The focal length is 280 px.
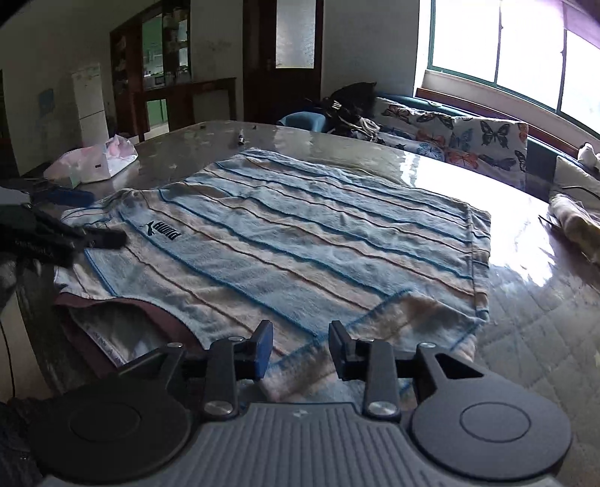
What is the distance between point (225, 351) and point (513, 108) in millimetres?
2886

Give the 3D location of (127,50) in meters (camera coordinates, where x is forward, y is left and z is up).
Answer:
(2.896, 2.778, 3.391)

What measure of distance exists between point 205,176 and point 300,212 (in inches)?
7.07

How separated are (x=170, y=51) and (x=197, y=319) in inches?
160.13

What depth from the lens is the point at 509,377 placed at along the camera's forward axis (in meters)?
0.154

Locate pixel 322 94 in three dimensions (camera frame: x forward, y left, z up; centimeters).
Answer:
(209.4, -19.6, 142.0)

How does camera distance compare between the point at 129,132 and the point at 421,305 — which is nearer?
the point at 421,305

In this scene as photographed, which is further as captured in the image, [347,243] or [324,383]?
[347,243]

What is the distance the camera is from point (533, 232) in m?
0.323

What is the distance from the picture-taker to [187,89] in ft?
7.209

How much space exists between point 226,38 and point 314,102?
1611 millimetres

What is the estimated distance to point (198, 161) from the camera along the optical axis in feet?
1.581

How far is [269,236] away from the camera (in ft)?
0.938

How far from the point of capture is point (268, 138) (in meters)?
0.605

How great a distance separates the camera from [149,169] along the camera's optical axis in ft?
1.531

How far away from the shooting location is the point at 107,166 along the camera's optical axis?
42.3 centimetres

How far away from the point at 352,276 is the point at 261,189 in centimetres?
19.6

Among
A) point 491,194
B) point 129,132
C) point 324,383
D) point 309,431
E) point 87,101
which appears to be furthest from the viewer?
point 129,132

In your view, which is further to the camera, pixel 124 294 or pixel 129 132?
pixel 129 132

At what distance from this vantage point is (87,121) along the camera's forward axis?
9.763ft

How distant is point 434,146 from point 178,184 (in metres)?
1.745

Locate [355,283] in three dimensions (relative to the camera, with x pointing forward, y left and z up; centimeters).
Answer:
(22.8, -4.6, -2.0)

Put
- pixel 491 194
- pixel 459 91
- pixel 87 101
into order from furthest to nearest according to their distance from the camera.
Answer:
pixel 87 101
pixel 459 91
pixel 491 194
